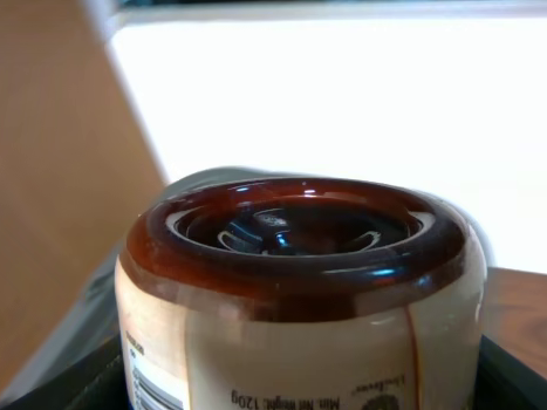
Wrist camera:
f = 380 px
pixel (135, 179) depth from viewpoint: 24.4 inches
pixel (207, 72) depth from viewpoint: 20.2 inches
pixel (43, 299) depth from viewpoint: 19.3 inches
